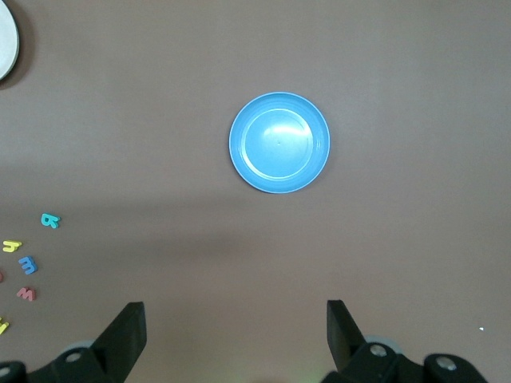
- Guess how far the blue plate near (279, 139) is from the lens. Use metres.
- About 0.622 metres.
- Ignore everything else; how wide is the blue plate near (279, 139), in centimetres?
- roughly 19.5 centimetres
